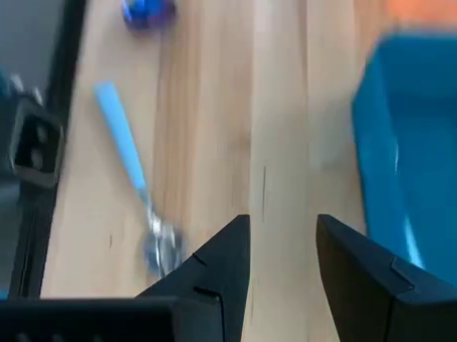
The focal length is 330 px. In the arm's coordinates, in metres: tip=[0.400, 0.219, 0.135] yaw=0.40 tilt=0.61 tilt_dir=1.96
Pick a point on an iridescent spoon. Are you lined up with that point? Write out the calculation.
Iridescent spoon: at (163, 238)
Spot straight below the gripper: (273, 248)
Gap right in the image ~ -0.077 m
Gap up in the image ~ 0.006 m
Image right, in the arm's axes = (cos(yaw), sin(yaw)) = (cos(0.40), sin(0.40)) = (0.921, 0.389)
Image up, in the arm's axes = (-sin(yaw), cos(yaw)) = (-0.389, 0.921)
Move = gap right * image right + gap up * image up = -0.077 * (0.921, 0.389) + 0.006 * (-0.389, 0.921) = (-0.073, -0.024) m
New position = tip + move = (0.400, 0.219) + (-0.073, -0.024) = (0.327, 0.195) m
Distance to move = sqrt((-0.073)**2 + (-0.024)**2) = 0.077 m
Lined up (within 0.02 m)? 0.077 >= 0.02, so no
